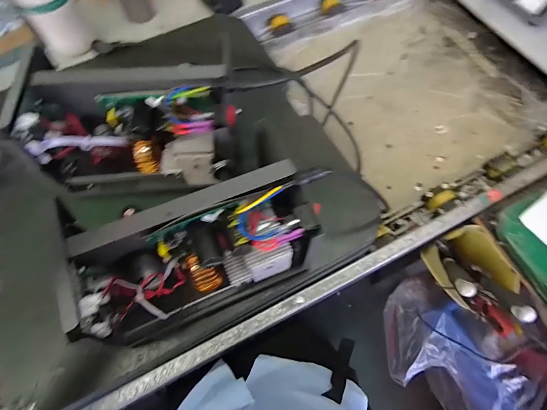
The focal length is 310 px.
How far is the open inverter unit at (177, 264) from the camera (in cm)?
37.4
